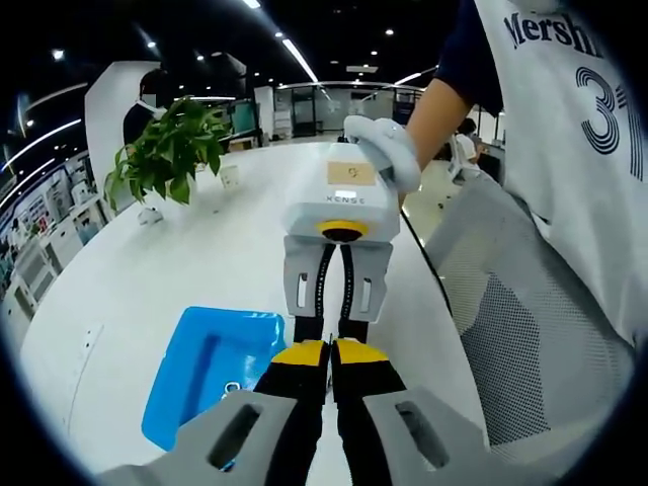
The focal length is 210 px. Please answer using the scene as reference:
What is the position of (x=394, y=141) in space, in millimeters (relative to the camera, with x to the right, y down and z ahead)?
(43, -65, 120)

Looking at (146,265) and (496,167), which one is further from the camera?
(496,167)

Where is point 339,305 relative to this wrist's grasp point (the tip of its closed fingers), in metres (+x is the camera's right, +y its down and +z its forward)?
(0.013, 0.022, 0.159)

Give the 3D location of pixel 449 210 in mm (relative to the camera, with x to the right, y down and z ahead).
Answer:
(211, -59, 324)

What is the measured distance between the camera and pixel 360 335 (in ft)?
0.502

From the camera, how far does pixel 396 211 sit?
121mm

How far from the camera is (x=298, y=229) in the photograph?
0.441 feet

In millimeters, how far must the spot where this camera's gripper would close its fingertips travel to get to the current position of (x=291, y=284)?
65

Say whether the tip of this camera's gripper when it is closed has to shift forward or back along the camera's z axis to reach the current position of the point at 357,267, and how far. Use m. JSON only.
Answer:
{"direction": "forward", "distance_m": 0.049}

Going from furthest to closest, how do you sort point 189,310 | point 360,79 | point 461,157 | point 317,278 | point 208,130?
point 360,79
point 461,157
point 208,130
point 189,310
point 317,278

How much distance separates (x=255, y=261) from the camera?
0.356 meters

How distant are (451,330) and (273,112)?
6616mm

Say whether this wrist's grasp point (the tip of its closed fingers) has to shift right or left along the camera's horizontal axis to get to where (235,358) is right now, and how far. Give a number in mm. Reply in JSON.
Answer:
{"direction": "left", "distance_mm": 109}

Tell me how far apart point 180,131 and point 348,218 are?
505 mm

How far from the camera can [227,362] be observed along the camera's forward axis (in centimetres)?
19.8

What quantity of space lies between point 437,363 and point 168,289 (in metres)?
0.421

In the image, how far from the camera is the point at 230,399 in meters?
0.048

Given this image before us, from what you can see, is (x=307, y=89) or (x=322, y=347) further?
(x=307, y=89)

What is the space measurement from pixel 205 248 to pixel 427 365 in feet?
1.439

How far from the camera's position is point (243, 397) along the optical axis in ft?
0.168

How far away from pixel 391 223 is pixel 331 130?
635.2 cm

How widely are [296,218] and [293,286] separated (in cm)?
6.4

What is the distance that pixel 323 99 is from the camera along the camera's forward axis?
5.130 m

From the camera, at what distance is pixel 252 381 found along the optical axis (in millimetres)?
183

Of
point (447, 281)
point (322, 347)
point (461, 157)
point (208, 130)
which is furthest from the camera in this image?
point (461, 157)

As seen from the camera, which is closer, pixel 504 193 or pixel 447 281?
pixel 504 193

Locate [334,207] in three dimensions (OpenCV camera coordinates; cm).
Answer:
(0.4, -2.0, 11.5)
